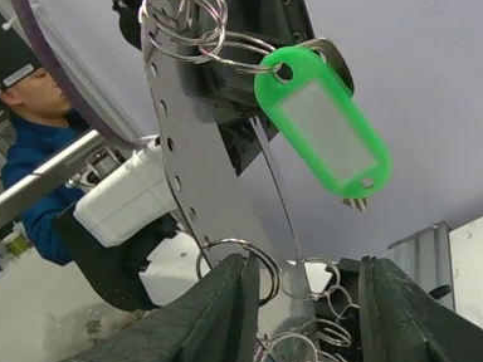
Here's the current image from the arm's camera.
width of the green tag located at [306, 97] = 2.1 cm.
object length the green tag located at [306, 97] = 4.7 cm.
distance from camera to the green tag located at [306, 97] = 14.6 cm.
